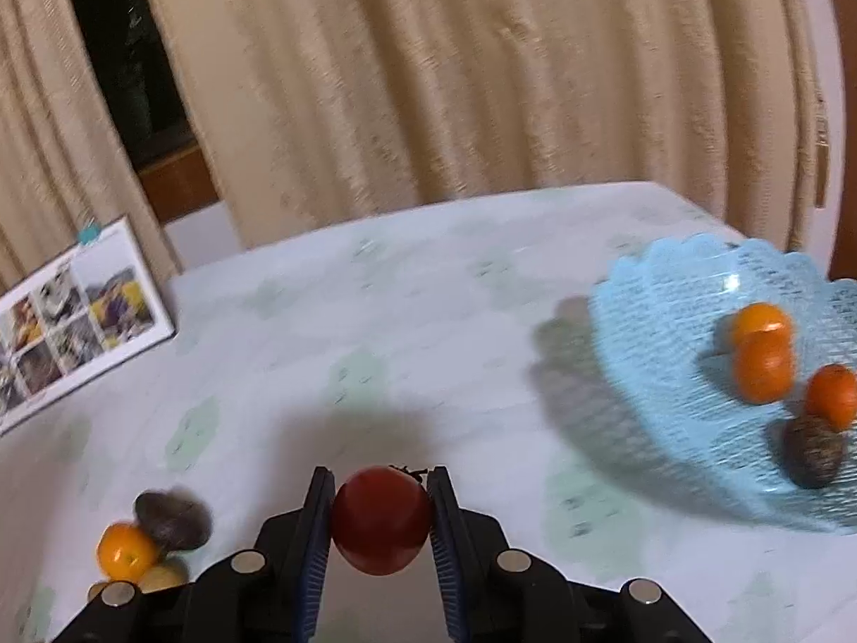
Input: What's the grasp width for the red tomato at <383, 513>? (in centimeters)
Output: 2.5 cm
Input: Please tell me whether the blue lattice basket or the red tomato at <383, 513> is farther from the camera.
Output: the blue lattice basket
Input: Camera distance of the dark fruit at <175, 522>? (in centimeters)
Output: 19.3 cm
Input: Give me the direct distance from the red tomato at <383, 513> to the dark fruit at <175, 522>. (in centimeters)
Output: 14.3 cm
